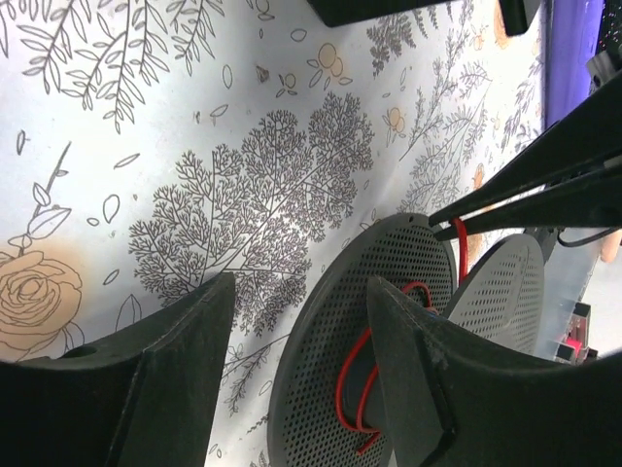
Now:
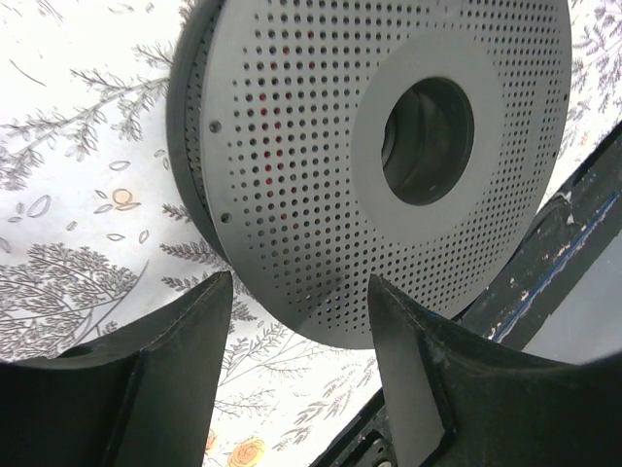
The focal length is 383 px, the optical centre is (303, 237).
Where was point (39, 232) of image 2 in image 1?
out of view
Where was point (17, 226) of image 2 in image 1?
out of view
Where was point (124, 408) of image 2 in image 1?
on the gripper
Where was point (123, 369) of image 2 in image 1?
on the gripper
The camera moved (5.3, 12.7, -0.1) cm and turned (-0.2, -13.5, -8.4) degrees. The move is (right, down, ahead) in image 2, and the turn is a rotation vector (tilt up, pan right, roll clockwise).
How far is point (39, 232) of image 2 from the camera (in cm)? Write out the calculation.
Match in image 1: out of view, so can't triangulate
Estimated depth ≈ 16.1 cm
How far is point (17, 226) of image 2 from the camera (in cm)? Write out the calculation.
Match in image 1: out of view, so can't triangulate
Estimated depth ≈ 15.7 cm
